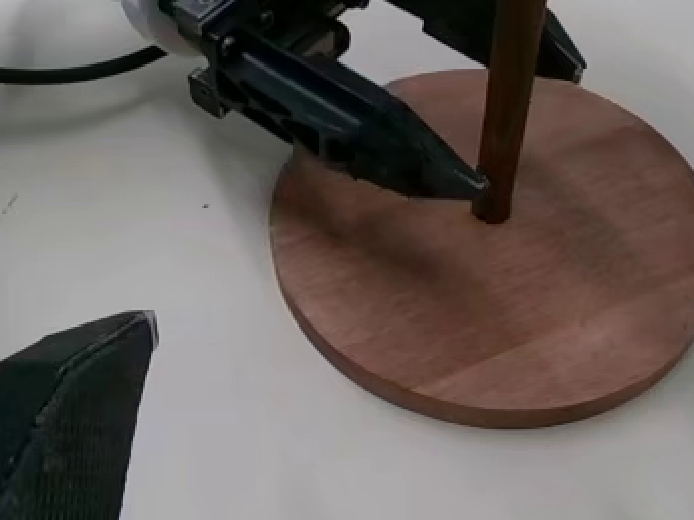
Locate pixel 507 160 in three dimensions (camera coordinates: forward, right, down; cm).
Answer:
(22.6, 4.6, -2.8)

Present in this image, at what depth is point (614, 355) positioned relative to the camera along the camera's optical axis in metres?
0.22

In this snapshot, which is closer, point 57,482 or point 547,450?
point 57,482

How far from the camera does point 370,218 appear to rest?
0.25 m

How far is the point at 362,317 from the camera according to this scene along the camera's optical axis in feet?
0.74

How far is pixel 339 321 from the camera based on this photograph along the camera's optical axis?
224mm

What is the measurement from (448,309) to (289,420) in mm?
54

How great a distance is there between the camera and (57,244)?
0.25 metres

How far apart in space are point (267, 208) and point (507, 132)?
3.32 inches

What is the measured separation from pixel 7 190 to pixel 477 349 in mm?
166

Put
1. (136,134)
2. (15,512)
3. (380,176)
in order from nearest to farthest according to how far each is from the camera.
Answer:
(15,512) < (380,176) < (136,134)

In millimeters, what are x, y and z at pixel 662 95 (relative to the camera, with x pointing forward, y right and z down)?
(294, 117, -61)

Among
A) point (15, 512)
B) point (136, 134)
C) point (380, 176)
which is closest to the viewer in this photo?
point (15, 512)

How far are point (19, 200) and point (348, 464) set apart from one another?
14.4 cm

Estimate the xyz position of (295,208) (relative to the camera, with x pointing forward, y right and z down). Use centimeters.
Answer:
(24.9, -1.6, -1.6)

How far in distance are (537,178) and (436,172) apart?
0.07 meters

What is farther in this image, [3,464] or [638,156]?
[638,156]

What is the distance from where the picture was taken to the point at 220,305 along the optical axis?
0.782 ft

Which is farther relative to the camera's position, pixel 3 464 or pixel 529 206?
pixel 529 206

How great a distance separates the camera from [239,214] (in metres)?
0.26

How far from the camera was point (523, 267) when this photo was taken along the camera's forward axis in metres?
0.23

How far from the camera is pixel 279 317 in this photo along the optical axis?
0.23 m
